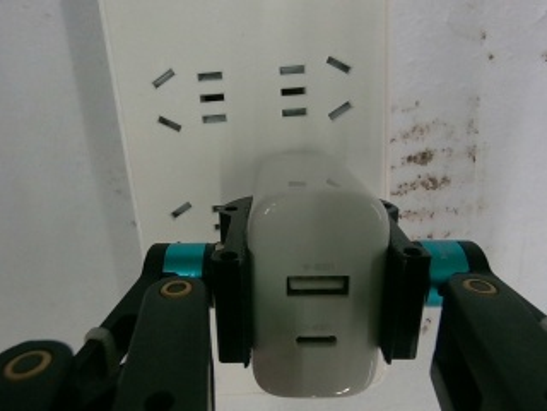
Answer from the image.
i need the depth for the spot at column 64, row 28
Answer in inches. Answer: 5.3 in from the camera.
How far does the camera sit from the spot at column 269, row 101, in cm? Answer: 11.6 cm.
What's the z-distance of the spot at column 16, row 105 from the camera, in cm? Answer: Around 14.2 cm.
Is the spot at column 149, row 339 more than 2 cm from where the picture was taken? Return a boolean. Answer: True
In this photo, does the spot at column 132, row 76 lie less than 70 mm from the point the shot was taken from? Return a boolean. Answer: False
